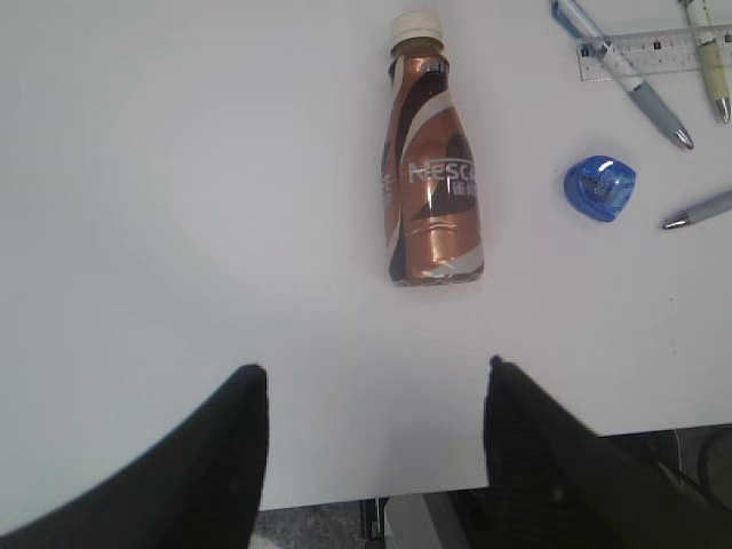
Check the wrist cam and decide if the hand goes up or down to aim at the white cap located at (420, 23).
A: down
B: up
B
